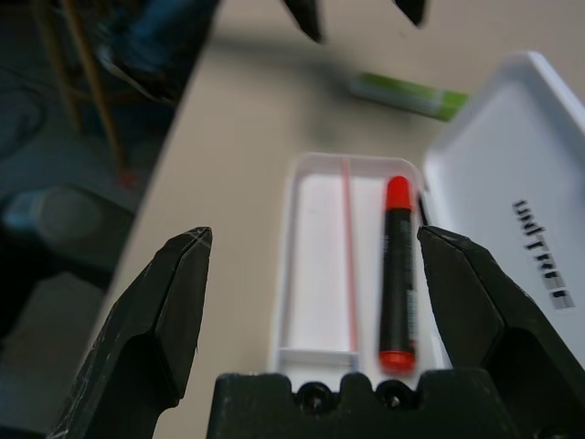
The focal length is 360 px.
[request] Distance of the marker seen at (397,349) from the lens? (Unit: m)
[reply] Roughly 0.158 m.
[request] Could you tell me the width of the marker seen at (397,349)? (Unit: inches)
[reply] Just about 0.6 in.
